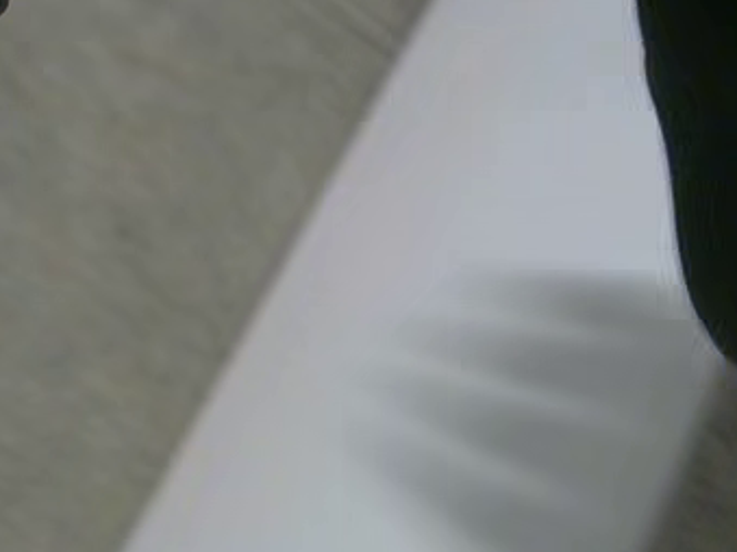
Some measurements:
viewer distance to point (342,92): 0.57 metres
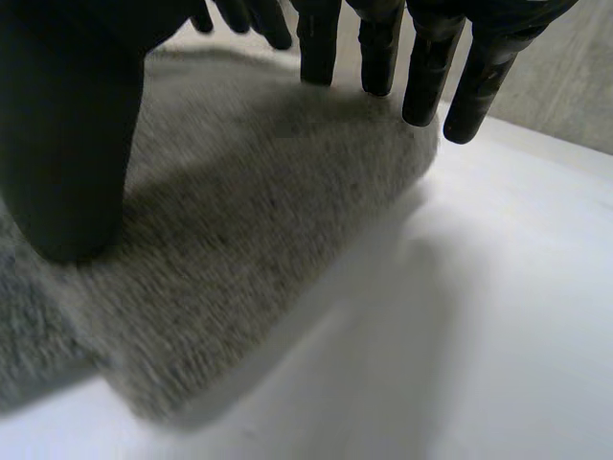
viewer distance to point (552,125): 0.53 metres
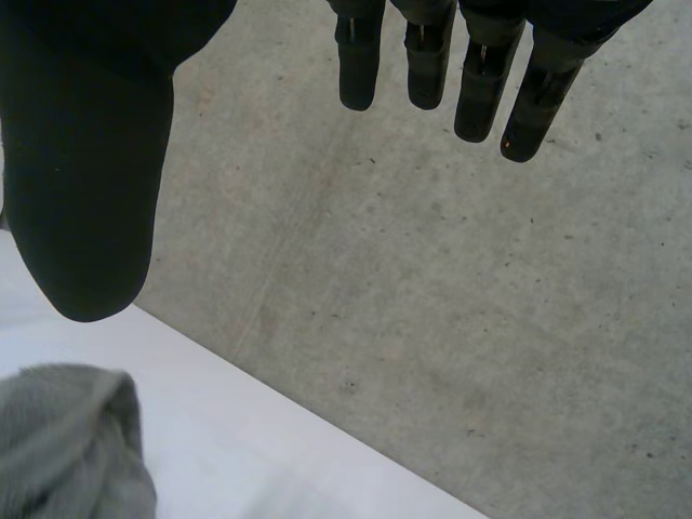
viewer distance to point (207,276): 0.77 metres
